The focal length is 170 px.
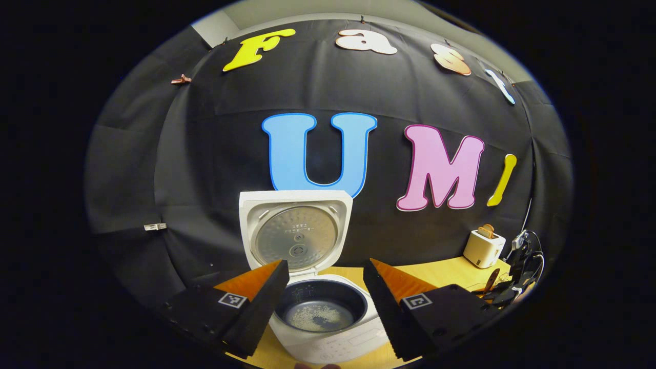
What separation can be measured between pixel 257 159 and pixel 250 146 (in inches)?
2.24

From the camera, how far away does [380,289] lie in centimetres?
9.4

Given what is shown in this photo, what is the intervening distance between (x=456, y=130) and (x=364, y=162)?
1.235 feet

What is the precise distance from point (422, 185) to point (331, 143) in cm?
32.2

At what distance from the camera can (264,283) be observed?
95 mm

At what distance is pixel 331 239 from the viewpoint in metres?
0.396

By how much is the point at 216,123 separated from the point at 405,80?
0.683 m

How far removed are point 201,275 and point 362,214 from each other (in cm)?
78.8

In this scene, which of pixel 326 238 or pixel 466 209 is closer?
pixel 326 238

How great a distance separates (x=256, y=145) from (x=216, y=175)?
0.703 ft

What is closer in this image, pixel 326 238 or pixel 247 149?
pixel 326 238

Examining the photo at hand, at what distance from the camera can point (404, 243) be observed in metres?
0.544

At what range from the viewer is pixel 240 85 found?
0.421 meters

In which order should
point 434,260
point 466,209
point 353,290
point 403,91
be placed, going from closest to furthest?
point 353,290, point 403,91, point 466,209, point 434,260

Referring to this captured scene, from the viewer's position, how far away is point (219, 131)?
0.461 m

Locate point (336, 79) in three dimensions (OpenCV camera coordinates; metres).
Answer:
(0.032, -0.391, 0.412)

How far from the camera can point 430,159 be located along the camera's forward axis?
43.6cm

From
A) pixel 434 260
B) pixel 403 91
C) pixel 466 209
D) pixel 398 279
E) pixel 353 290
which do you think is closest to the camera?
pixel 398 279

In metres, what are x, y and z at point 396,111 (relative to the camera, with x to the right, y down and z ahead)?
(0.213, -0.266, 0.420)

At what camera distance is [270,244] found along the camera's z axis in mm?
319

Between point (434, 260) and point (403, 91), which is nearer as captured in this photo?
point (403, 91)

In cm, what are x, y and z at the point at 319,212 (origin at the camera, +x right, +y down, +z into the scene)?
(-1.6, 6.0, 35.2)

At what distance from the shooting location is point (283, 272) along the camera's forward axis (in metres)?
0.128
